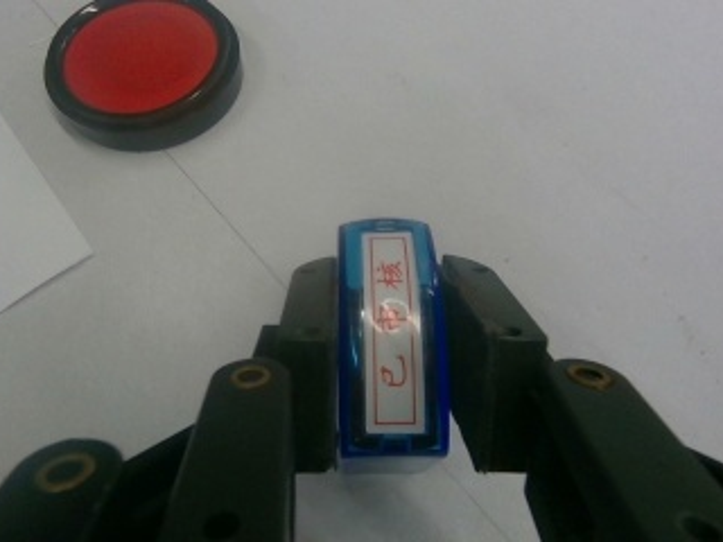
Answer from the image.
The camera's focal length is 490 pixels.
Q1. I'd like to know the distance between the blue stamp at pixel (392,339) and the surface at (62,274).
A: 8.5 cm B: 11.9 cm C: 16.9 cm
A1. B

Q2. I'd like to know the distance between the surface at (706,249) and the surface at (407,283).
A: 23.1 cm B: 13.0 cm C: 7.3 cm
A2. B

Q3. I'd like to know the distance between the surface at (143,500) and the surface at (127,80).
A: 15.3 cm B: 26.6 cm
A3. A

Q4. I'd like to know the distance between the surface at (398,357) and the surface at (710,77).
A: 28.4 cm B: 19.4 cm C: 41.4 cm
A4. B

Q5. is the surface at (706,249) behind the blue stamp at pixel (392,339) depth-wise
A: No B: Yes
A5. B

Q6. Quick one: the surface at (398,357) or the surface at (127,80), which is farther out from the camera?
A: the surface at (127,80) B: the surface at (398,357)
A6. A

